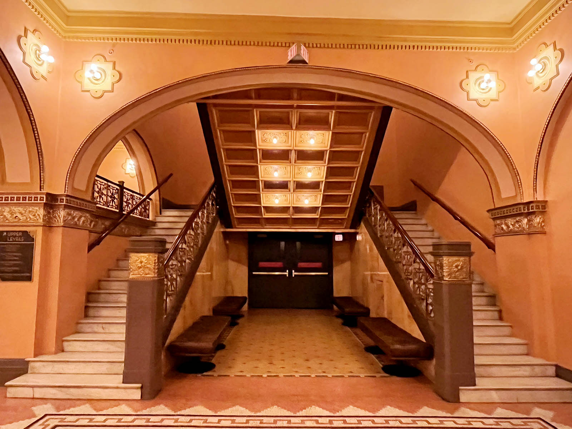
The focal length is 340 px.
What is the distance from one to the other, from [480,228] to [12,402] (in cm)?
650

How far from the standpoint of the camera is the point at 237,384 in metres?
3.83

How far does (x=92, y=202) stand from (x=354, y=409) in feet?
12.8

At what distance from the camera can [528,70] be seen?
4.16m

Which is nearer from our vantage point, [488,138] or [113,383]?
[113,383]

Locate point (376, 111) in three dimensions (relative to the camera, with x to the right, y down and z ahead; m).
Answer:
(1.38, -1.55, 5.18)

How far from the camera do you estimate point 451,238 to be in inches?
247

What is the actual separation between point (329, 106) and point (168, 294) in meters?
3.44

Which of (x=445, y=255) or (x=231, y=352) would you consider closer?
(x=445, y=255)

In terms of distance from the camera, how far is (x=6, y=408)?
10.6ft

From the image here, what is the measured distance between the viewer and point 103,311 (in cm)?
461

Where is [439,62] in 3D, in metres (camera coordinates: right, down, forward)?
(1.95, -1.92, 4.34)

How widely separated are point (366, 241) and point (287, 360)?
123 inches

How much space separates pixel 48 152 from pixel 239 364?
138 inches

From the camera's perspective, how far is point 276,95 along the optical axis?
16.6 ft

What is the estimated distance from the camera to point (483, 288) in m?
5.24

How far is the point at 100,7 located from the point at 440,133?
5949 millimetres

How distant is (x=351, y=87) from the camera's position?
4.36m

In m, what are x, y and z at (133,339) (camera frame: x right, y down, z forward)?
(-1.54, 1.26, 3.45)

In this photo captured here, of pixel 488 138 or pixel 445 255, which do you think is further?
pixel 488 138

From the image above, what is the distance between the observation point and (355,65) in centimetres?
424

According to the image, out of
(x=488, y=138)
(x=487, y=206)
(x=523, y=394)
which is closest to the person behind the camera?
(x=523, y=394)

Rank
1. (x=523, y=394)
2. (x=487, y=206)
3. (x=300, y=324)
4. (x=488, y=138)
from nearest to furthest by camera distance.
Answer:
(x=523, y=394) < (x=488, y=138) < (x=487, y=206) < (x=300, y=324)
